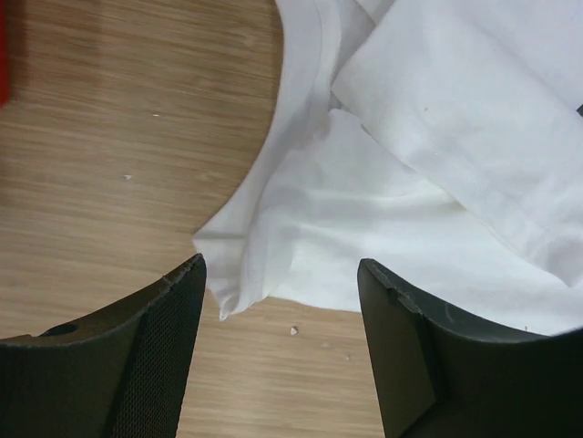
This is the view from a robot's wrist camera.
the point at (376, 331)/the point at (280, 26) farther from lens: point at (280, 26)
the point at (192, 215) vs the point at (387, 310) depth delta (cm): 9.9
the point at (192, 152) depth from viewpoint (cm): 19.4
the point at (205, 227) z distance from camera (cm): 20.8
estimated 3D distance, the point at (192, 152) to the point at (187, 141) (cm): 0.6
